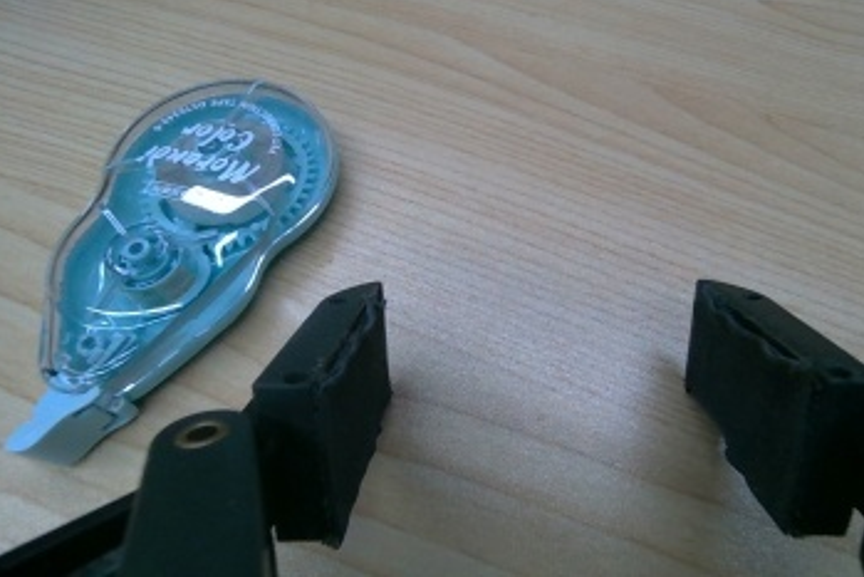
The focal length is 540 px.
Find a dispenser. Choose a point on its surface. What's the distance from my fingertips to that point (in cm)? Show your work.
Where the fingertips would meet: pixel (534, 310), depth ≈ 11.2 cm
Dispenser: pixel (194, 231), depth ≈ 11.8 cm
Forward = object depth - fingertip depth = 11.8 - 11.2 = 0.6 cm
Right of the fingertips ≈ -7.5 cm
Down from the fingertips ≈ -1.7 cm
Total distance = sqrt(forward^2 + right^2 + down^2) = sqrt(0.6^2 + (-7.5)^2 + (-1.7)^2) = 7.7 cm
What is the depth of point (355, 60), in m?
0.163
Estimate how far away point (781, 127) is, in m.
0.150
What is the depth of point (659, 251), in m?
0.129
